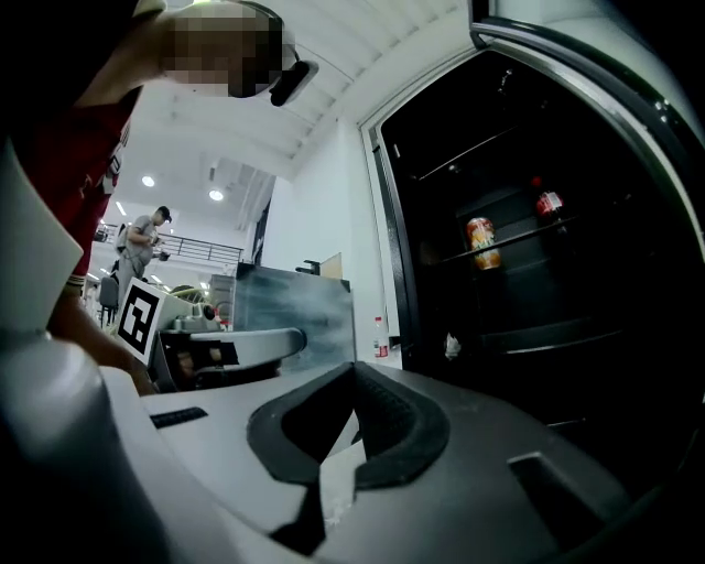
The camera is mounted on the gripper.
Question: If I'm looking through this camera, how far away is the surface at column 401, row 245?
A) 24 centimetres
B) 39 centimetres
Answer: A

Question: distance camera the surface at column 383, row 248
A) 60 centimetres
B) 20 centimetres
C) 35 centimetres
D) 103 centimetres
Answer: D

Question: how far away is the surface at column 336, row 185 from the camera in this shot
A) 116 centimetres
B) 64 centimetres
Answer: A

